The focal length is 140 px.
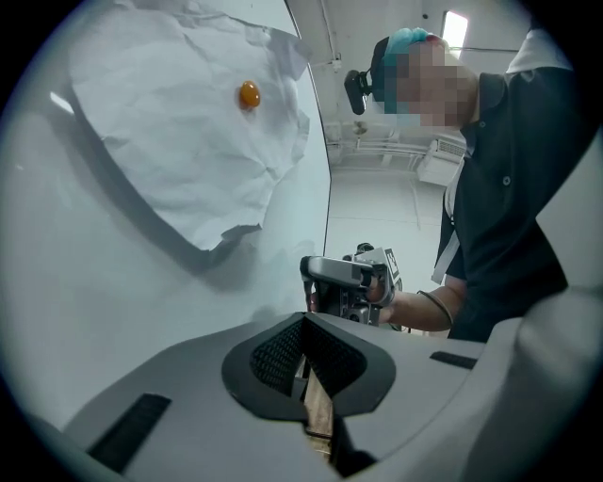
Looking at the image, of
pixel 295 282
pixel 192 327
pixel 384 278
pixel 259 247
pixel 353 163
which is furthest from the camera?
pixel 353 163

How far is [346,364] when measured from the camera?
57 mm

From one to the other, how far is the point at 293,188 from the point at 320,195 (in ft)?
0.96

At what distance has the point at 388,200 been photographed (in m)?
2.15

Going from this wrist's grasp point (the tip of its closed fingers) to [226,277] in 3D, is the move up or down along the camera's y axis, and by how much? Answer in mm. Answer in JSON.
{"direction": "up", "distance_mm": 22}

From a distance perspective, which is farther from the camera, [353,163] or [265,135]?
[353,163]

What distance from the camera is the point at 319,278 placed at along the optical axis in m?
0.16

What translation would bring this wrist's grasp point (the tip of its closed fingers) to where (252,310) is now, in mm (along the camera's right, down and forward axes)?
(-67, 28, 46)

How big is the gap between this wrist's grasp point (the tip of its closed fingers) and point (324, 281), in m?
0.06

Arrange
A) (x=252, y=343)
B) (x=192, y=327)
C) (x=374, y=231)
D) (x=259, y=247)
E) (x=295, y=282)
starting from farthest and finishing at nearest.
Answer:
(x=374, y=231), (x=295, y=282), (x=259, y=247), (x=192, y=327), (x=252, y=343)

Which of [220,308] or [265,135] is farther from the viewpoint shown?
[265,135]

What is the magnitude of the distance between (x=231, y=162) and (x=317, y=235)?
44.1 cm

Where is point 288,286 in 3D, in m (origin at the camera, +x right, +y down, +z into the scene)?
(-0.025, 0.087, 0.270)

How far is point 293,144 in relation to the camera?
0.21 m

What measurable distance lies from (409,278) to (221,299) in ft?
7.89

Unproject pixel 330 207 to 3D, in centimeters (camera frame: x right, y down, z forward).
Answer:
(48.8, -59.5, 236.7)

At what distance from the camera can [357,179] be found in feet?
7.81

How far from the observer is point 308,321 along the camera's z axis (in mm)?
93

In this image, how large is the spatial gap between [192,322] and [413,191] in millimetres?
3019

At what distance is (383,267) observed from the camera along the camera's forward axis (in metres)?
0.19

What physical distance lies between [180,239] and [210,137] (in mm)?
76

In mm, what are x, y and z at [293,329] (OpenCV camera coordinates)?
(-5, 58, 86)

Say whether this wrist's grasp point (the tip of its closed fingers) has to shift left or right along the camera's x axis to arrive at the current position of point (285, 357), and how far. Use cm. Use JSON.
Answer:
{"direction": "left", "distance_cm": 1.8}

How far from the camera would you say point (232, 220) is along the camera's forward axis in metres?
0.11

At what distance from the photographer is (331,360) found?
68 mm

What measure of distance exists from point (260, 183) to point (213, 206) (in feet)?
0.25
